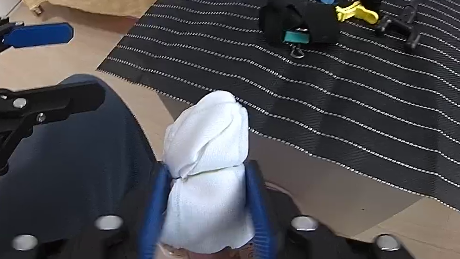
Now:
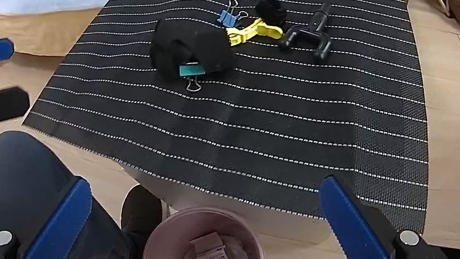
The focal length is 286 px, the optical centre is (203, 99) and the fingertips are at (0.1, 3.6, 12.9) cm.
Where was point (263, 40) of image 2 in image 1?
[359, 22]
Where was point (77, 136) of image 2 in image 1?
[168, 86]
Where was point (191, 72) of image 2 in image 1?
[296, 39]
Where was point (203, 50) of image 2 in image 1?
[312, 20]
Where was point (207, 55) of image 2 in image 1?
[315, 25]
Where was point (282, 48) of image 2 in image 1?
[378, 33]
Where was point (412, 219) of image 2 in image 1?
out of view
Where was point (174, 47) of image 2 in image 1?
[286, 12]
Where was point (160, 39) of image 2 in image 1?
[276, 1]
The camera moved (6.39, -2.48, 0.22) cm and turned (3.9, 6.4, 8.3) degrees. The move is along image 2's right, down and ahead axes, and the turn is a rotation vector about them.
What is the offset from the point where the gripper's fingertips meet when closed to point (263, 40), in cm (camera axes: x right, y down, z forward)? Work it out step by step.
Match in image 1: (359, 22)
Lens distortion: too large to triangulate
Depth by eye ~ 29.3 cm
Right of the camera ~ 6.4 cm
Down from the camera ~ -6.3 cm
Offset = (right, down, depth) - fingertips = (6.4, -6.3, 29.3) - (0.1, 3.6, 12.9) = (6.3, -9.9, 16.4) cm
Between the fingers? no
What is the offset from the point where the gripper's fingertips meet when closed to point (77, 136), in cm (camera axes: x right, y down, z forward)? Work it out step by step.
Match in image 1: (168, 86)
Lens distortion: too large to triangulate
Depth by eye ~ 27.1 cm
Right of the camera ~ -12.9 cm
Down from the camera ~ 3.8 cm
Offset = (right, down, depth) - fingertips = (-12.9, 3.8, 27.1) - (0.1, 3.6, 12.9) = (-13.0, 0.2, 14.2) cm
Between the fingers? no
